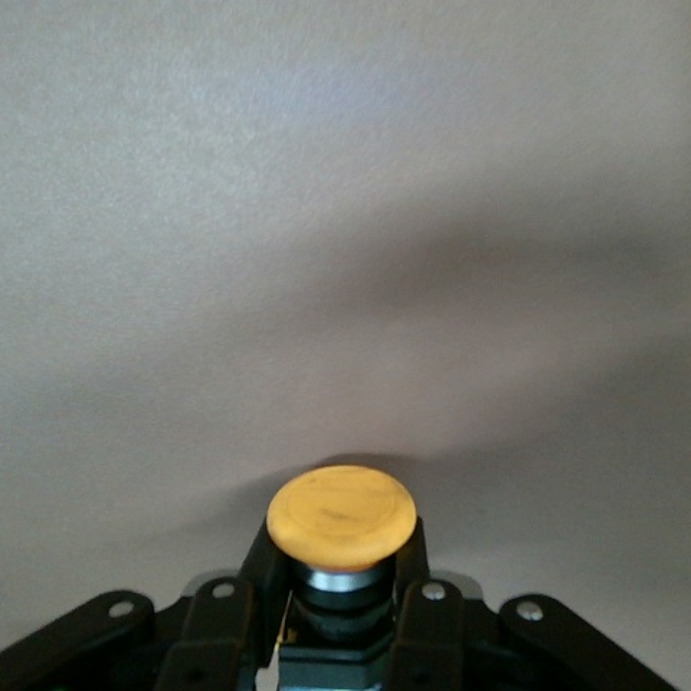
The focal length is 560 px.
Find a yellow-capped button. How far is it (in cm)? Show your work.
Position in the image: (340, 517)
Opposite edges: (267, 518), (415, 518)
Size in the image = 415 - 267 = 148 px
Actual size ~ 3.8 cm
Depth = focal length * actual size / size in the image = 560 * 3.8 / 148 = 14.4 cm
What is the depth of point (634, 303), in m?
0.155
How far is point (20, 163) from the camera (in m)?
0.152
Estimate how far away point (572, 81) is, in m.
0.140
